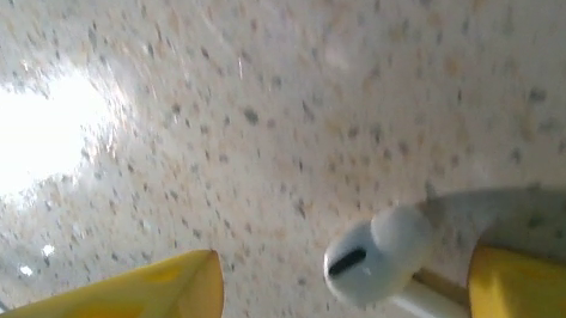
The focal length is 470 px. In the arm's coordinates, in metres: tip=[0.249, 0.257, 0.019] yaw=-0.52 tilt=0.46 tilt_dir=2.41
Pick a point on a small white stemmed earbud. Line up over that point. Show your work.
Small white stemmed earbud: pixel (373, 262)
Where the gripper would land: (346, 274)
Error right in the image ≈ 0.006 m
Error up in the image ≈ 0.004 m
Image right, in the arm's axes = (cos(yaw), sin(yaw)) = (cos(-0.52), sin(-0.52)) = (0.868, -0.497)
Image up, in the arm's axes = (-sin(yaw), cos(yaw)) = (0.497, 0.868)
Move = error right × image right + error up × image up = 0.006 × (0.868, -0.497) + 0.004 × (0.497, 0.868) = (0.007, 0.000) m
Goal = tip + move = (0.249, 0.257) + (0.007, 0.000) = (0.256, 0.257) m
Distance to move = √(0.007² + 0.000²) = 0.007 m
Already lined up (within 0.02 m)? 0.007 < 0.02, so yes
